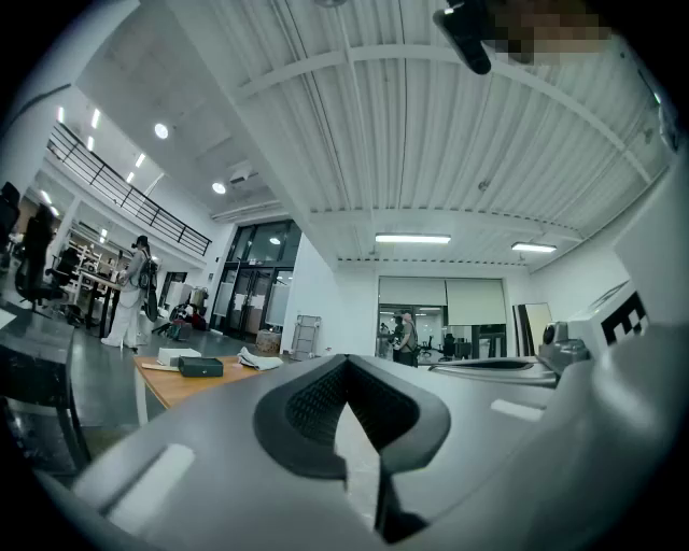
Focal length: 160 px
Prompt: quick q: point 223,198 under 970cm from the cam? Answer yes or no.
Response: Yes.

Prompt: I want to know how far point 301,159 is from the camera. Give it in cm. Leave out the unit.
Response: 155.9

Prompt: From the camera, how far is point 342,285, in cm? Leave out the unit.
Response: 393.0

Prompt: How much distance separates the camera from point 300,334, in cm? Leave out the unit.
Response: 364.4

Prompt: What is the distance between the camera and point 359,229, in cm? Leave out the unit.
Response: 275.4

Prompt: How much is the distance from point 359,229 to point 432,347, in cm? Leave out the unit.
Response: 328.2

